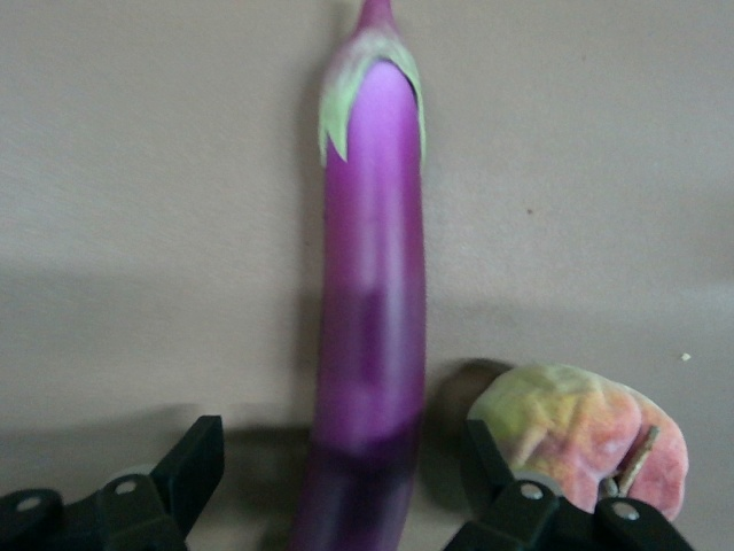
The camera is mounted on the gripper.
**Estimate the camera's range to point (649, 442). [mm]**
~164 mm

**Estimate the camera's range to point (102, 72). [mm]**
~150 mm

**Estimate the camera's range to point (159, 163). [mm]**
~156 mm

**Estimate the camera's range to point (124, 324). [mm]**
~155 mm

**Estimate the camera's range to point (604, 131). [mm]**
~225 mm

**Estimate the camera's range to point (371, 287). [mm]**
~148 mm

